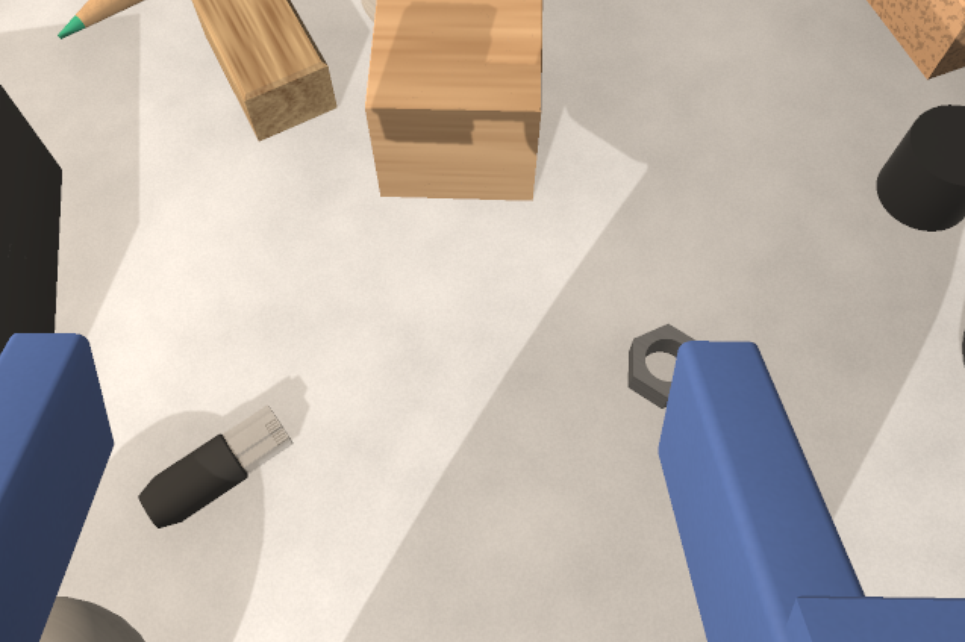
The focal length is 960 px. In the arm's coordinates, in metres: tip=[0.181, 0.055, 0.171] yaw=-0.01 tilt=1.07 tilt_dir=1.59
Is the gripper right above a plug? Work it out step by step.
Plug: at (212, 468)
Going straight down, the gripper lands at: (429, 560)
Error right in the image ≈ -0.058 m
Error up in the image ≈ 0.022 m
Image right, in the arm's axes = (cos(yaw), sin(yaw)) = (cos(-0.01), sin(-0.01)) = (1.000, -0.010)
Image up, in the arm's axes = (-sin(yaw), cos(yaw)) = (0.010, 1.000)
Move = error right × image right + error up × image up = -0.058 × (1.000, -0.010) + 0.022 × (0.010, 1.000) = (-0.058, 0.023) m
Target = tip + move = (0.181, 0.055) + (-0.058, 0.023) = (0.123, 0.078) m
Distance to move = √((-0.058)² + 0.023²) = 0.062 m
Lined up (within 0.02 m)? 0.062 ≥ 0.02, so no
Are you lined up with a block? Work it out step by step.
Block: at (264, 50)
Going straight down, the gripper lands at: (429, 560)
Error right in the image ≈ -0.053 m
Error up in the image ≈ 0.153 m
Image right, in the arm's axes = (cos(yaw), sin(yaw)) = (cos(-0.01), sin(-0.01)) = (1.000, -0.010)
Image up, in the arm's axes = (-sin(yaw), cos(yaw)) = (0.010, 1.000)
Move = error right × image right + error up × image up = -0.053 × (1.000, -0.010) + 0.153 × (0.010, 1.000) = (-0.051, 0.154) m
Target = tip + move = (0.181, 0.055) + (-0.051, 0.154) = (0.130, 0.209) m
Distance to move = √((-0.051)² + 0.154²) = 0.162 m
Lined up (within 0.02 m)? 0.162 ≥ 0.02, so no
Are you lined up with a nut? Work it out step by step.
Nut: at (640, 370)
Going straight down, the gripper lands at: (429, 560)
Error right in the image ≈ 0.058 m
Error up in the image ≈ 0.051 m
Image right, in the arm's axes = (cos(yaw), sin(yaw)) = (cos(-0.01), sin(-0.01)) = (1.000, -0.010)
Image up, in the arm's axes = (-sin(yaw), cos(yaw)) = (0.010, 1.000)
Move = error right × image right + error up × image up = 0.058 × (1.000, -0.010) + 0.051 × (0.010, 1.000) = (0.059, 0.050) m
Target = tip + move = (0.181, 0.055) + (0.059, 0.050) = (0.240, 0.105) m
Distance to move = √(0.059² + 0.050²) = 0.077 m
Lined up (within 0.02 m)? 0.077 ≥ 0.02, so no
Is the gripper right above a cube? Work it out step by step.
Cube: at (456, 85)
Going straight down, the gripper lands at: (429, 560)
Error right in the image ≈ 0.009 m
Error up in the image ≈ 0.120 m
Image right, in the arm's axes = (cos(yaw), sin(yaw)) = (cos(-0.01), sin(-0.01)) = (1.000, -0.010)
Image up, in the arm's axes = (-sin(yaw), cos(yaw)) = (0.010, 1.000)
Move = error right × image right + error up × image up = 0.009 × (1.000, -0.010) + 0.120 × (0.010, 1.000) = (0.010, 0.120) m
Target = tip + move = (0.181, 0.055) + (0.010, 0.120) = (0.191, 0.175) m
Distance to move = √(0.010² + 0.120²) = 0.120 m
Lined up (within 0.02 m)? 0.120 ≥ 0.02, so no
